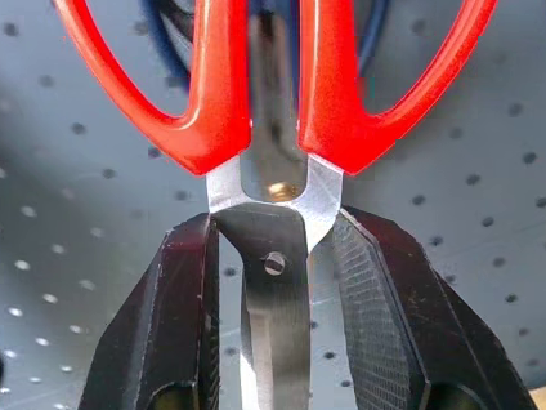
The depth at the spot at column 465, row 230 is 26.2 cm.
Along the camera's viewing axis, the spot at column 344, row 12 is 8.4 cm out.
The z-distance from the camera to the spot at column 500, row 75 is 21.9 cm.
The estimated depth of the spot at column 54, row 241 from the camera is 26.4 cm.
From the look of it, the spot at column 238, row 129 is 9.3 cm from the camera.
Along the camera's viewing axis, the spot at column 340, row 61 is 8.7 cm out.
distance from the spot at column 65, row 143 to the spot at column 238, row 129 is roughly 17.0 cm
